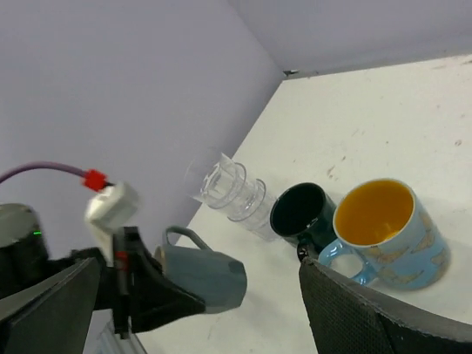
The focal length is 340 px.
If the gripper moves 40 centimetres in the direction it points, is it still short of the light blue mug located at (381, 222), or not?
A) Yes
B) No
B
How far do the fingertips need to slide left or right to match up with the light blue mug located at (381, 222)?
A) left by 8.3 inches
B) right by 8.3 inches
B
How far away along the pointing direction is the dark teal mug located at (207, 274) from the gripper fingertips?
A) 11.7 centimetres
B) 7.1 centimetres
A
